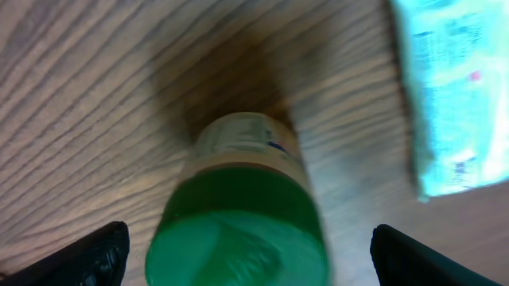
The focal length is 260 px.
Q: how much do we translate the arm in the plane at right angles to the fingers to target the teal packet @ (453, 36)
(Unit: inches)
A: 3.4 to the right, then 2.6 up
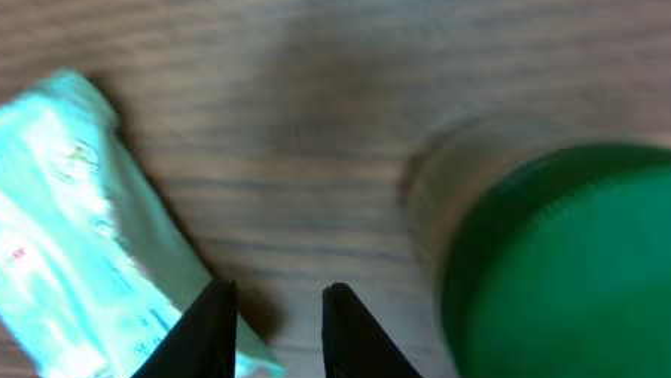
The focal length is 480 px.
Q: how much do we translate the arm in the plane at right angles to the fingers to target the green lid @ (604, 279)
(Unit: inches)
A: 2.0 to the right, then 0.7 up
